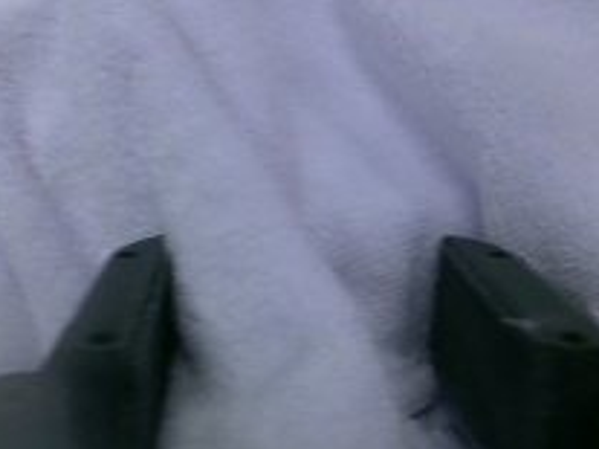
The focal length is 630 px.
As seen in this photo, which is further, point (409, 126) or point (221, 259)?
point (409, 126)

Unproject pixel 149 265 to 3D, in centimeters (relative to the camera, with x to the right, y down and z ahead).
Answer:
(-2.2, 0.6, 8.9)

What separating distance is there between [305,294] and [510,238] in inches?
1.66

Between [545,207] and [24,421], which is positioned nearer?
[24,421]

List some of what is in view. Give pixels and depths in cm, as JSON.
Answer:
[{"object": "towel", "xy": [290, 337], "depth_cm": 8.6}]

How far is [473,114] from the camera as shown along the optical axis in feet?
0.395

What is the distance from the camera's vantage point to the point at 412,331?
0.106 m

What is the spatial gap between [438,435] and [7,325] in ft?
0.256

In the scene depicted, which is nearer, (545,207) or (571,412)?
(571,412)

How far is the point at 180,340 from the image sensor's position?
0.091 m

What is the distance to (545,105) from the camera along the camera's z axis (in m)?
0.122

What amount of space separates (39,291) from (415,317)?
2.56 inches

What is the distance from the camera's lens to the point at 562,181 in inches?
4.28

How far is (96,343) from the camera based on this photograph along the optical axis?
7.1 centimetres

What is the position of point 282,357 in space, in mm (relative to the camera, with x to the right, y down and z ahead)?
(-2, 18, 85)

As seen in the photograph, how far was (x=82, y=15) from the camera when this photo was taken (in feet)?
0.409

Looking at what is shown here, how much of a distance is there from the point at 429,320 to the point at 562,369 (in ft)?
0.116

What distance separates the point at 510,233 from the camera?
112 mm
